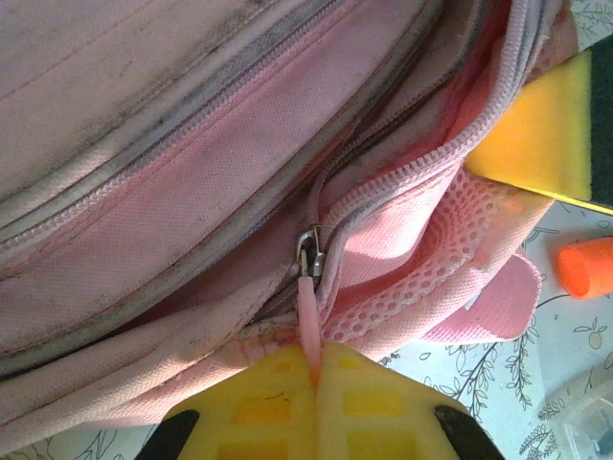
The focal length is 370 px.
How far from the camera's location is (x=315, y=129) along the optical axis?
105 millimetres

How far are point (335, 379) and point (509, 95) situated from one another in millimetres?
77

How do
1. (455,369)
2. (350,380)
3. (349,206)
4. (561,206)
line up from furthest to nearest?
(561,206)
(455,369)
(349,206)
(350,380)

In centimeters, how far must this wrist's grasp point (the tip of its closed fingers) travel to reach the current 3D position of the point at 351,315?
1.8

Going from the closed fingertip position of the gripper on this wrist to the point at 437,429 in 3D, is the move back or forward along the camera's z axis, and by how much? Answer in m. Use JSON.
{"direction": "back", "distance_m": 0.036}

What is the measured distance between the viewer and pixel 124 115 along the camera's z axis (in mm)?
88

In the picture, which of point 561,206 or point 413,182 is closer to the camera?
point 413,182

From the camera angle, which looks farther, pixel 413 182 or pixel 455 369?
pixel 455 369

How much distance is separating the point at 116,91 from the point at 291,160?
0.153ft

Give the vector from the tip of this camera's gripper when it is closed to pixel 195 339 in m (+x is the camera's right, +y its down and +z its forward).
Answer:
(-0.033, -0.004, 0.008)

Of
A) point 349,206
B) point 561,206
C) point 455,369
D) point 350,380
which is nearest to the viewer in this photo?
point 350,380

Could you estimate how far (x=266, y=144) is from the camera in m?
0.101

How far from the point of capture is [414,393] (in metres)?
0.068

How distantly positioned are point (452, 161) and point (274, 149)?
0.046 meters

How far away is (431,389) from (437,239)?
0.054 metres

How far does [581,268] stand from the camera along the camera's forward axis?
0.173 meters

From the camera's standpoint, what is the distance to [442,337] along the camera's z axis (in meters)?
0.145

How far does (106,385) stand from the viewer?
0.099 metres

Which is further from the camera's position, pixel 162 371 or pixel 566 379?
pixel 566 379

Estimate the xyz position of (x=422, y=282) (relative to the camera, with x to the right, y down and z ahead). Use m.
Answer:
(0.032, 0.015, 0.106)

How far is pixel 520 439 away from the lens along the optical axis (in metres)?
0.161

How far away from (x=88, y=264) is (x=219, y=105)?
0.053 m

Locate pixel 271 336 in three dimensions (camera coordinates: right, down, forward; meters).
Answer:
(-0.011, 0.030, 0.107)

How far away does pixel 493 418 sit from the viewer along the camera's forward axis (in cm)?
15.9

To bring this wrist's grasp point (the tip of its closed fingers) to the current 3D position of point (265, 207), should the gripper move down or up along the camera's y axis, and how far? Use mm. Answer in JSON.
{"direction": "up", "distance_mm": 41}

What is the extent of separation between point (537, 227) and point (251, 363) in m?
0.162

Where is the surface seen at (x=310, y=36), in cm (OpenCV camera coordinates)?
(0.0, -5.3, 10.2)
